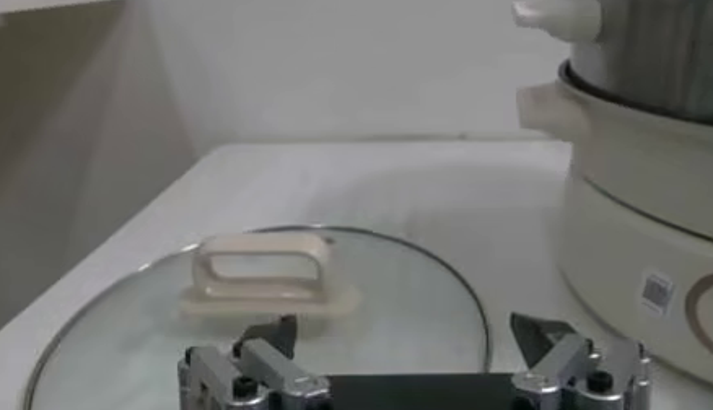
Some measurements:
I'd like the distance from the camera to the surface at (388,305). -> 38 cm
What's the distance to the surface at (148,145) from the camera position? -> 77 cm
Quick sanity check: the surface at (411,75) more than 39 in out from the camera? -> no
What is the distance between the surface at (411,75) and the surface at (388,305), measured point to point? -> 39 cm
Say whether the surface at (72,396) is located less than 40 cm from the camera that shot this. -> yes
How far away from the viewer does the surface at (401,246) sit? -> 45 cm
